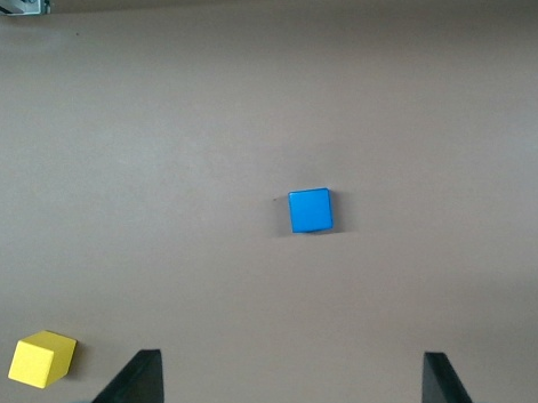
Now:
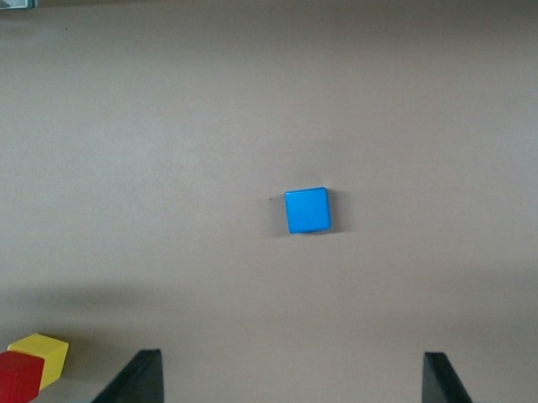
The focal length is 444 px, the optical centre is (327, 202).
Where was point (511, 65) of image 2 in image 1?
[508, 70]
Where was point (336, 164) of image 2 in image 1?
[338, 166]
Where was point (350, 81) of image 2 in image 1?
[352, 85]
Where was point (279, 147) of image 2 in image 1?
[283, 149]
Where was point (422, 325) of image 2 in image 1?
[421, 324]
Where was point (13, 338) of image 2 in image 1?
[22, 335]
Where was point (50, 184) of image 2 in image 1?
[60, 184]
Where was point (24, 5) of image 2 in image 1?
[37, 11]
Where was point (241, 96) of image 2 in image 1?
[246, 100]
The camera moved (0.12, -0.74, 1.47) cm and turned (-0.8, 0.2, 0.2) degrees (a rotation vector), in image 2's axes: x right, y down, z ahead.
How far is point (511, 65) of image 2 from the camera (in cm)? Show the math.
In image 1: (508, 70)
Lens distortion: small
With the camera's turn undone = (508, 70) rotated by (0.8, -0.2, -0.2) degrees = (506, 63)
Parallax in x = 506 - 511 = -5 px, too small to triangulate
Estimated depth ≈ 55.8 cm
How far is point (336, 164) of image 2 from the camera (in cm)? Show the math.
In image 1: (338, 166)
Lens distortion: small
With the camera's turn undone = (338, 166) rotated by (0.8, -0.2, -0.2) degrees = (336, 160)
Parallax in y = 160 - 164 = -4 px, too small to triangulate
Estimated depth ≈ 56.8 cm
